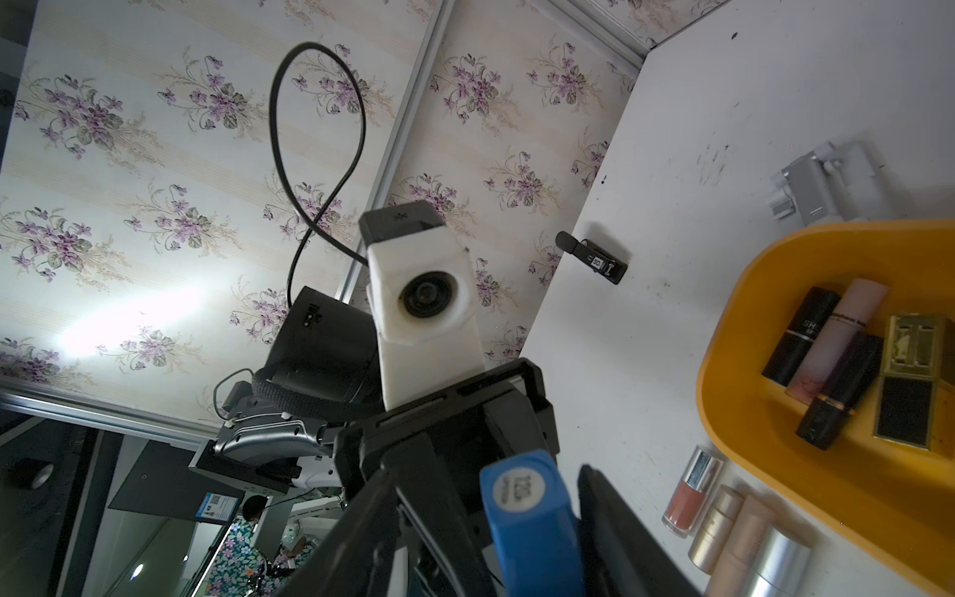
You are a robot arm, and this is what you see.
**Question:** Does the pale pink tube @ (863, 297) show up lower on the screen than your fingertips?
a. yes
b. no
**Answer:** b

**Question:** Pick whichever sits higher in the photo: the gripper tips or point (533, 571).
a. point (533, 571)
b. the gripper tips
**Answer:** b

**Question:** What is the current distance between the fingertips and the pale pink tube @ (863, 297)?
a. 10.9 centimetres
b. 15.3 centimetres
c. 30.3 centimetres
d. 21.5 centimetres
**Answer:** c

